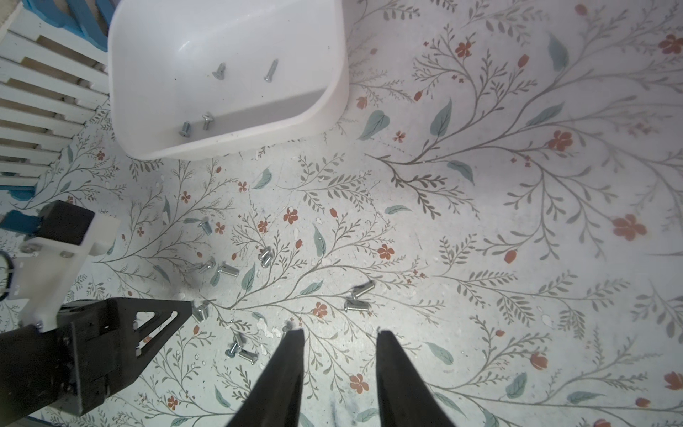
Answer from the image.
How far left or right of the fingertips is the screw @ (274, 66)? About 0.073 metres to the left.
up or down in the cam view to aim at the screw @ (274, 66) Up, in its own frame.
Along the approach vector, what's the offset from the TCP to the screw @ (274, 66)? 0.235 metres from the fingertips.
